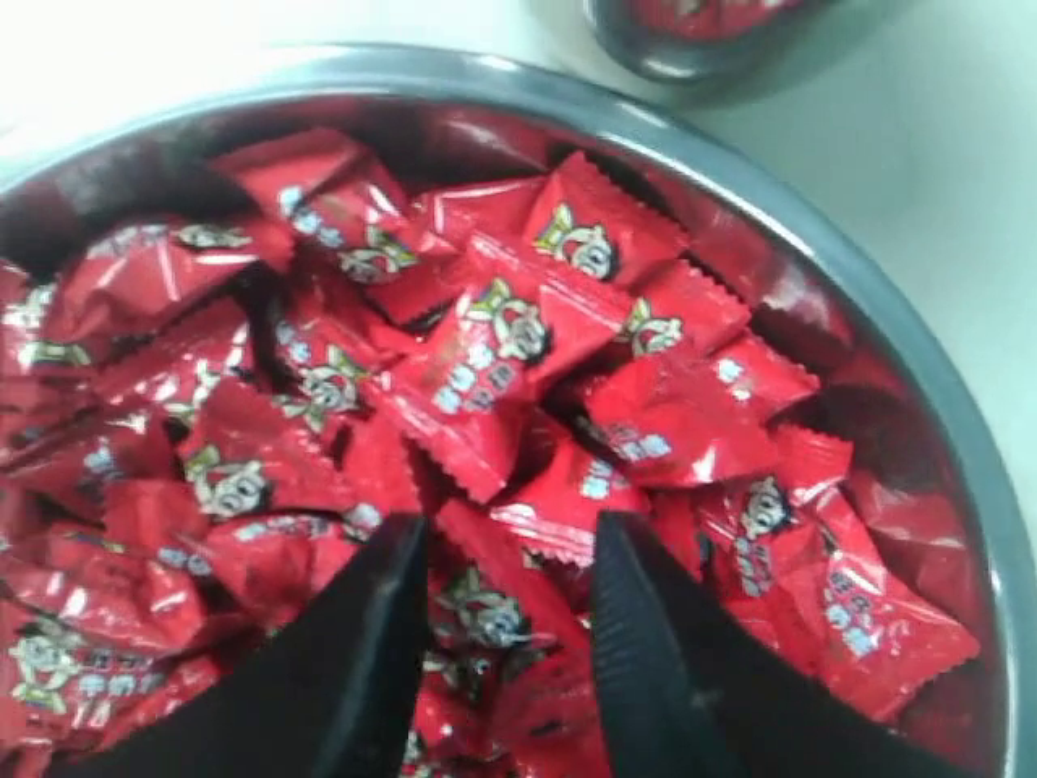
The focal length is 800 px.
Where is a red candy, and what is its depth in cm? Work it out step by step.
Location: (585, 222)
Edges: (543, 189), (651, 272)
Apparent size = √((651 - 543)² + (272 - 189)²) = 136 px
Actual size ≈ 2.5 cm
Distance = focal length × actual size / apparent size = 800 × 2.5 / 136 = 14.7 cm
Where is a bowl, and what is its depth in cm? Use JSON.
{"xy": [448, 114], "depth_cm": 13.3}
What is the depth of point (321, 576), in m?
0.131
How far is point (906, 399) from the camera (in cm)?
14.1
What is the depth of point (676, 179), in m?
0.135
